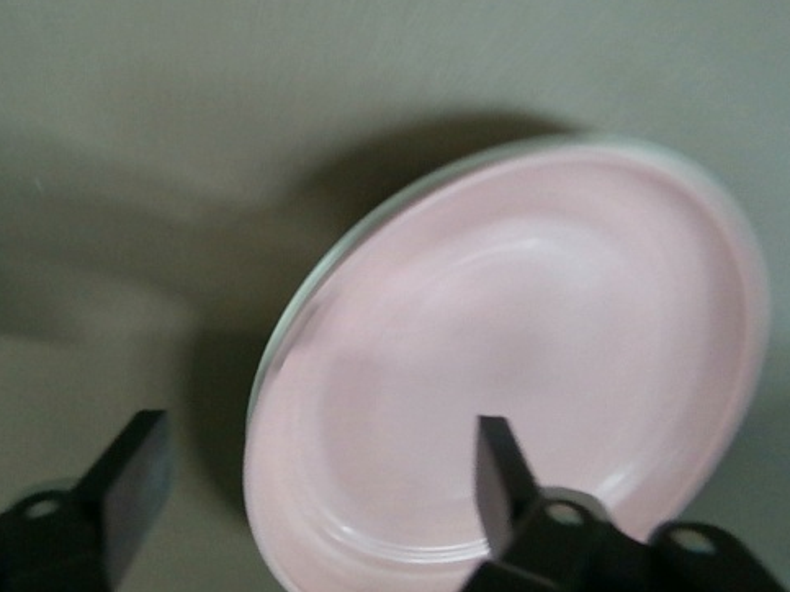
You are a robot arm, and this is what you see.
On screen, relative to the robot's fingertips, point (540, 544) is lower.
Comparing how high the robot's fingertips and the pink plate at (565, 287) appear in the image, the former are lower.
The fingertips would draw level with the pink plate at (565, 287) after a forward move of 5.1 cm.
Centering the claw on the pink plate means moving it 7.8 cm to the right and 3.5 cm up.
